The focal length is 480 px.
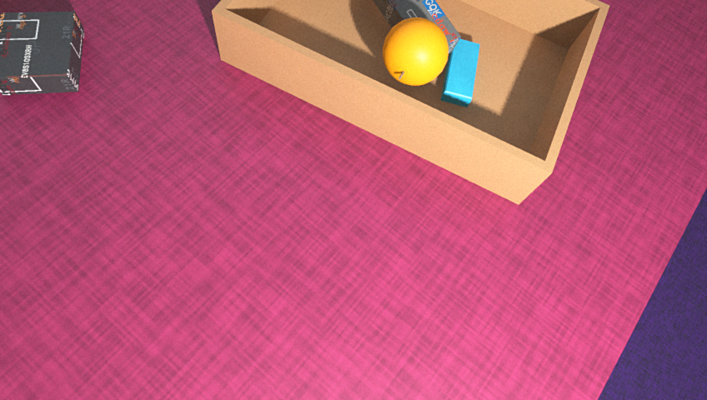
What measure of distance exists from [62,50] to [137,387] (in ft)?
1.172

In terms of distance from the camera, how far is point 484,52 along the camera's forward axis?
616mm

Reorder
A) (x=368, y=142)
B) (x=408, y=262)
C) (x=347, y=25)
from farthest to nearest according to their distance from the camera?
(x=347, y=25), (x=368, y=142), (x=408, y=262)

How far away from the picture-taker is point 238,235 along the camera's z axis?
0.480 meters

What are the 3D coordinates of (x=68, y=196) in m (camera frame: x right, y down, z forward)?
(-0.281, -0.004, 0.475)

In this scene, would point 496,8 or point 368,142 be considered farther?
point 496,8

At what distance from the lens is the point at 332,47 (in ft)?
1.933

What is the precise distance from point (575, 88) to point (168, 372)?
1.606ft

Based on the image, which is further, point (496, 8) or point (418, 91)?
point (496, 8)

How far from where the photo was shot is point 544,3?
1.965 ft

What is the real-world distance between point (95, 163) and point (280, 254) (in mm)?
213

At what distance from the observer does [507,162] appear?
0.481 meters

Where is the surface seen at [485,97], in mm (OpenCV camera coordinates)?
(161, -125, 586)

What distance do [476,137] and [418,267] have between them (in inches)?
5.56

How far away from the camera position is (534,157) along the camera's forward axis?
18.50 inches

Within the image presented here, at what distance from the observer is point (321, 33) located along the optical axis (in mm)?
597

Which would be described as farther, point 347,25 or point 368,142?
point 347,25

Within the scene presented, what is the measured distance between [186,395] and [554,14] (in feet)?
1.953

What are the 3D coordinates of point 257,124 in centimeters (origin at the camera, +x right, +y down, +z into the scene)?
(-10.7, -8.4, 53.5)

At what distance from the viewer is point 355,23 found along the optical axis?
24.02 inches

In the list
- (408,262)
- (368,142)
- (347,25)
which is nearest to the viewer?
(408,262)

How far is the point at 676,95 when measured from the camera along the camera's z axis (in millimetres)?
629

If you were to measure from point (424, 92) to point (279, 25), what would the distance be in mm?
197
